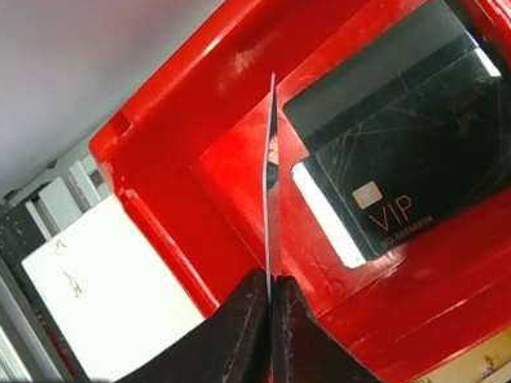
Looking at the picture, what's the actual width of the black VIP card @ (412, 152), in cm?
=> 9.9 cm.
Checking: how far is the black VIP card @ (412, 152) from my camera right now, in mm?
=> 232 mm.
